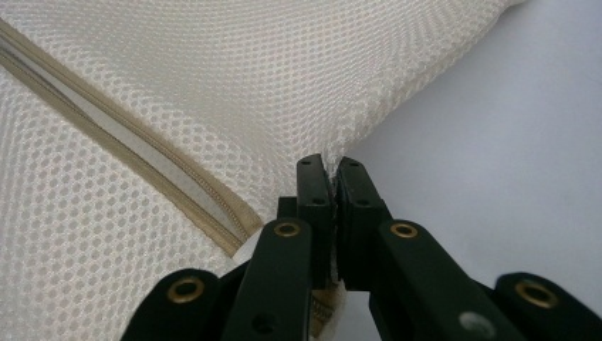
> please estimate depth for the zipper seen at (142,152)
11.7 cm
> The point at (334,172) — depth?
9.8 cm
> 29 cm — is the point at (393,202) closer than that to the camera? Return a boolean.
true
> quick q: the point at (34,213) under 7 cm from the cam? Return a boolean.
false
> From where this photo was taken, how far away is the point at (114,245)?
10.0 cm
> If you measured straight from the point at (139,122) to the zipper seen at (142,152) with a ruler, what would you get?
1.2 cm
> For this image, is the camera closer to the point at (533,120) or not, when compared with the point at (139,122)? Return a boolean.
false
> Find the distance between the point at (66,236) and the camera.
10.1 cm
